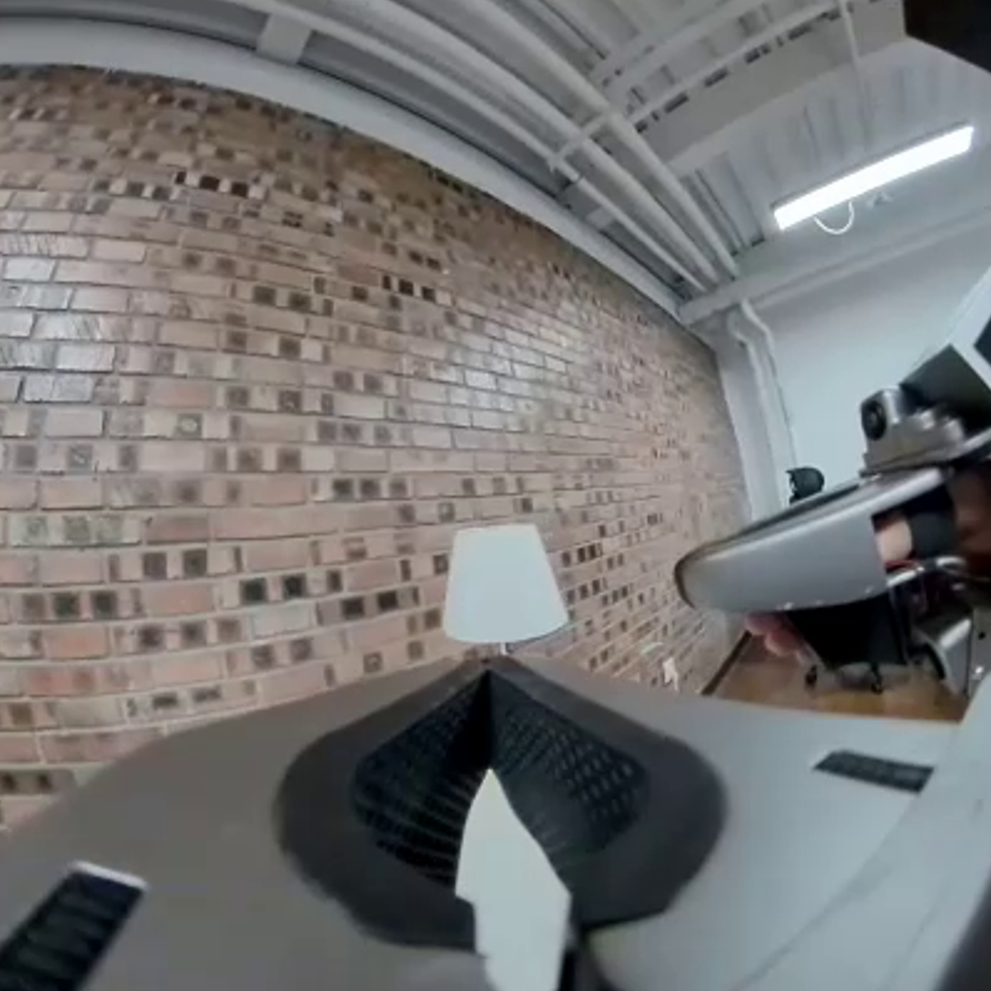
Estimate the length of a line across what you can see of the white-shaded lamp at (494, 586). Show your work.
Actual size ≈ 17.7 cm
Edge pixels: (446, 586), (558, 586)
Apparent size = 558 - 446 = 112 px
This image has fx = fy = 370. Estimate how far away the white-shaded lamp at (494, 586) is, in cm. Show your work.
Depth = focal length * actual size / apparent size = 370 * 17.7 / 112 = 58.5 cm
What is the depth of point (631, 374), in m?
1.59
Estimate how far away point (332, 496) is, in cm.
71.6
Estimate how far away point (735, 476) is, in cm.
250.8
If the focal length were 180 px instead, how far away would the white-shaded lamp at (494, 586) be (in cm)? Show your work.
Depth = focal length * actual size / apparent size = 180 * 17.7 / 112 = 28.4 cm
